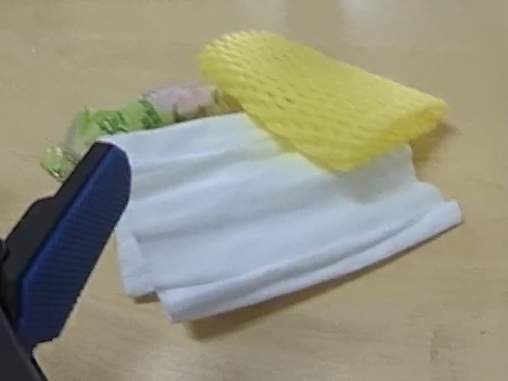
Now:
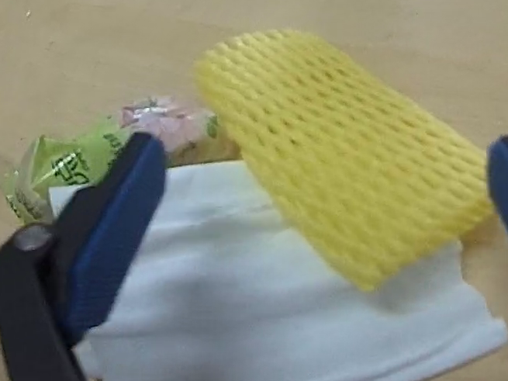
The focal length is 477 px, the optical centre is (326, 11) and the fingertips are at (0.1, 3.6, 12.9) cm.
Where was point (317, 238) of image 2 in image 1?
[305, 144]
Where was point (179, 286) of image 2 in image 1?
[205, 194]
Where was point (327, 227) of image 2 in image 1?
[312, 132]
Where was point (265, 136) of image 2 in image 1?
[258, 86]
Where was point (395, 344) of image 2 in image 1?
[375, 222]
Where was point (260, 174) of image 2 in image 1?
[258, 114]
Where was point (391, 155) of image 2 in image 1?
[351, 91]
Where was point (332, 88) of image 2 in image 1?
[301, 61]
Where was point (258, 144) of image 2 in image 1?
[254, 92]
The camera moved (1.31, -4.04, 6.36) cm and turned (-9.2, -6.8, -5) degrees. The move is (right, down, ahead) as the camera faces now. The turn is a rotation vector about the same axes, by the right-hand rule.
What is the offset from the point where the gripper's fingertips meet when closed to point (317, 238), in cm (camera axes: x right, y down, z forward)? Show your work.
In image 1: (305, 144)
Lens distortion: too large to triangulate
Depth by eye ≈ 12.3 cm
Right of the camera ≈ -0.2 cm
Down from the camera ≈ 6.4 cm
Offset = (right, down, depth) − fingertips = (-0.2, 6.4, 12.3) − (0.1, 3.6, 12.9) = (-0.3, 2.8, -0.6) cm
Between the fingers? no
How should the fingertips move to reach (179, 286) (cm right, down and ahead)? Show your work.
In image 1: (205, 194)
Lens distortion: too large to triangulate
Depth by eye ≈ 11.4 cm
Right of the camera ≈ -4.2 cm
Down from the camera ≈ 7.8 cm
Offset = (right, down, depth) − fingertips = (-4.2, 7.8, 11.4) − (0.1, 3.6, 12.9) = (-4.3, 4.2, -1.5) cm
Between the fingers? no
